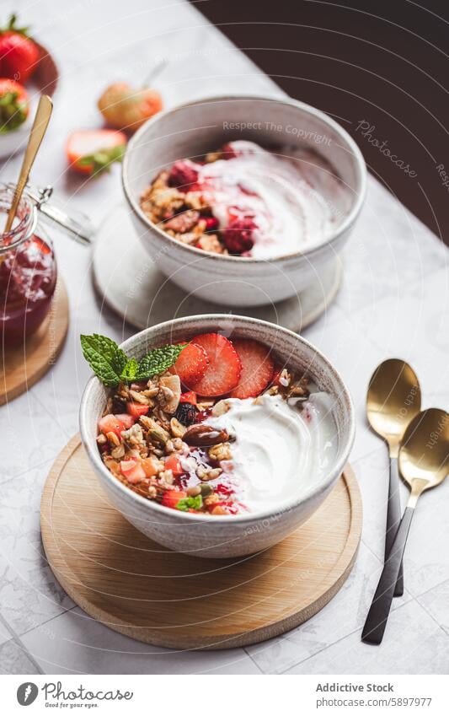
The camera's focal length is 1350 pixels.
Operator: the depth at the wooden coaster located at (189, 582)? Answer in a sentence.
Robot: The depth of the wooden coaster located at (189, 582) is 67.5 centimeters.
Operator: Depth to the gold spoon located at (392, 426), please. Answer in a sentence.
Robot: The range from the camera to the gold spoon located at (392, 426) is 74.7 centimeters.
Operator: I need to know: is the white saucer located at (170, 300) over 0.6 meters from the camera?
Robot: yes
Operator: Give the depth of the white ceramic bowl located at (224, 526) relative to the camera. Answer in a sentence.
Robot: In this image, the depth of the white ceramic bowl located at (224, 526) is roughly 62.5 centimeters.
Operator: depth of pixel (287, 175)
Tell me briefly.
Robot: Looking through the camera, pixel (287, 175) is about 84.7 centimeters away.
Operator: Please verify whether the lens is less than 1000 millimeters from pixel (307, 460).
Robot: yes
